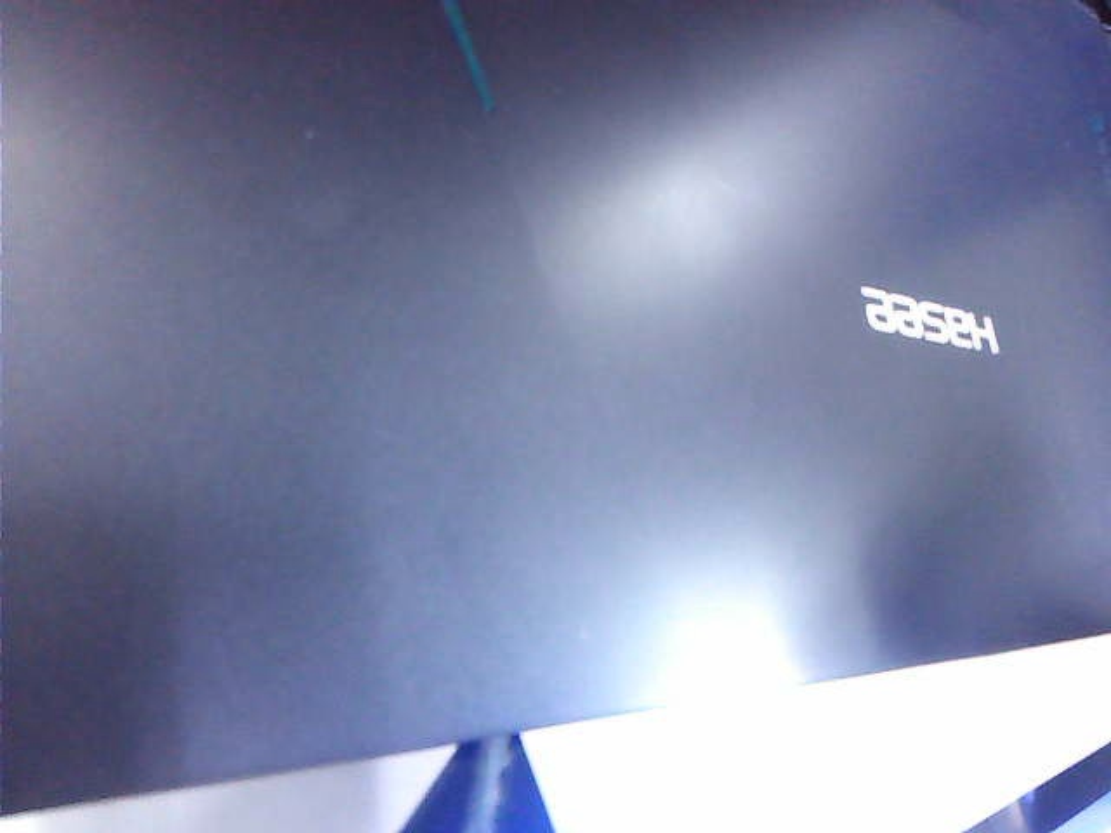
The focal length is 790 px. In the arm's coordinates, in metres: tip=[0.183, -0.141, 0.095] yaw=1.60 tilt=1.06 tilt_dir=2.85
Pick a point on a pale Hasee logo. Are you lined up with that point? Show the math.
Pale Hasee logo: at (893, 313)
Spot straight below the gripper: (493, 734)
Gap right in the picture ≈ 0.084 m
Gap up in the picture ≈ 0.089 m
Picture right, in the arm's axes = (cos(yaw), sin(yaw)) = (cos(1.60), sin(1.60)) = (-0.029, 1.000)
Picture up, in the arm's axes = (-sin(yaw), cos(yaw)) = (-1.000, -0.029)
Move = gap right × picture right + gap up × picture up = 0.084 × (-0.029, 1.000) + 0.089 × (-1.000, -0.029) = (-0.091, 0.081) m
Goal = tip + move = (0.183, -0.141) + (-0.091, 0.081) = (0.092, -0.060) m
Length of the move = √((-0.091)² + 0.081²) = 0.122 m
Lined up (within 0.02 m)? 0.122 ≥ 0.02, so no
